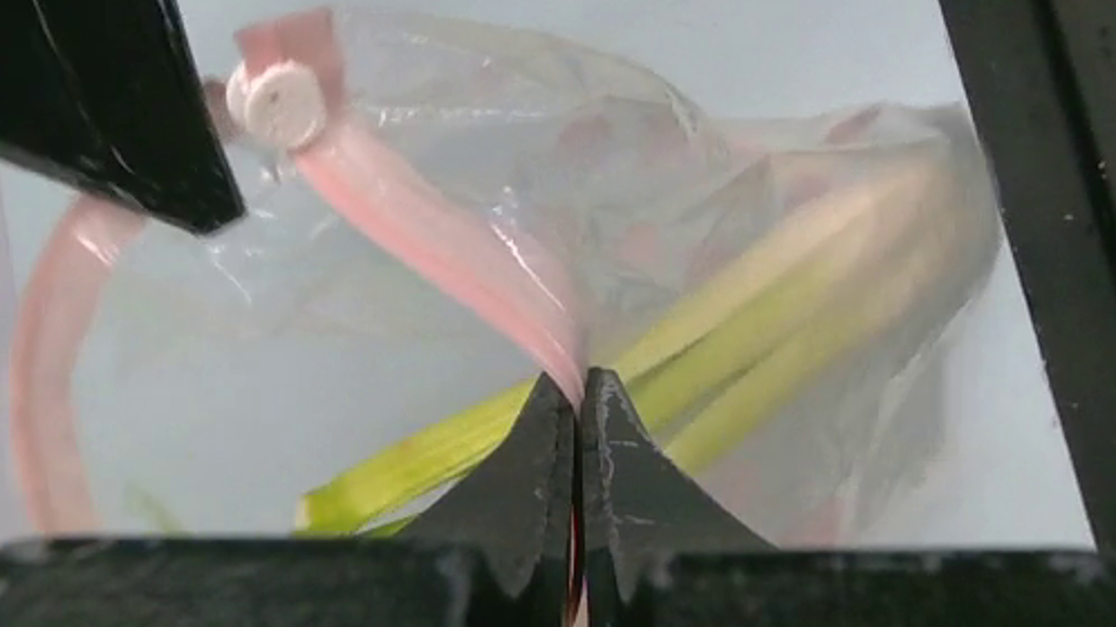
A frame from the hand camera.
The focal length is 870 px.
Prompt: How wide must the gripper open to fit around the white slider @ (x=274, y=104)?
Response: 0.7 inches.

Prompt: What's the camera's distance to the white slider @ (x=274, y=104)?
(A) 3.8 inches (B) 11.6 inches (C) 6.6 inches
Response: (C) 6.6 inches

